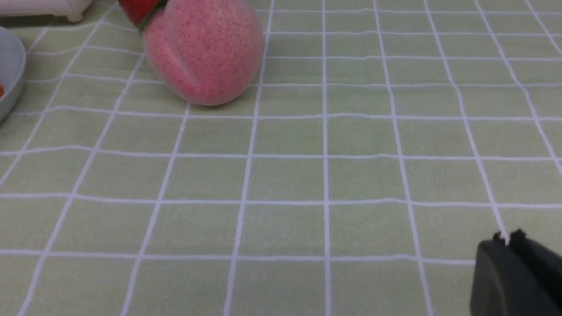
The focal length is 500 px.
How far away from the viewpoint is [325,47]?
41.2 cm

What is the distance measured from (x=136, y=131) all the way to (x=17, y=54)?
127 mm

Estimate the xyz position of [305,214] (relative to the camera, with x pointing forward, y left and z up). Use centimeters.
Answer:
(28.0, -1.4, -3.1)

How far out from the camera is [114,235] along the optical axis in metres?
0.277

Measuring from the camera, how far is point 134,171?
0.313 metres

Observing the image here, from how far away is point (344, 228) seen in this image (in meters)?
0.271

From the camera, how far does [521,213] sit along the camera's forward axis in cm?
27.3

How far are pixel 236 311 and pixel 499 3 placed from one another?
0.374 meters

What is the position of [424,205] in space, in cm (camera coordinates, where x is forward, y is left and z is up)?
(28.1, -8.1, -2.7)

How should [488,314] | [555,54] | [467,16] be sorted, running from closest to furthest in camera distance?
[488,314]
[555,54]
[467,16]

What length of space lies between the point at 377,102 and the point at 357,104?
15mm

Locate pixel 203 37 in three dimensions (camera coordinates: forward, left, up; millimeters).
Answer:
(313, 47, 74)

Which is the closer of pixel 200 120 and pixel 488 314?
pixel 488 314

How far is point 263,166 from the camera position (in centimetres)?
31.1

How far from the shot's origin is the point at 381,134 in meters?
0.327

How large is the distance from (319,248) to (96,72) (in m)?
0.232

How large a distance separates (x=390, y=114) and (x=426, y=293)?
14.1 cm

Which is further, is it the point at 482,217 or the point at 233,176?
the point at 233,176

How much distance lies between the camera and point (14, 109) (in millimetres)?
364

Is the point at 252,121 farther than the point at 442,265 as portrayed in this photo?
Yes

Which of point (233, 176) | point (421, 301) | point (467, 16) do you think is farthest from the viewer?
point (467, 16)

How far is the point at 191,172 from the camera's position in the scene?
0.310 meters

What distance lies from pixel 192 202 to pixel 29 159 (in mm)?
113
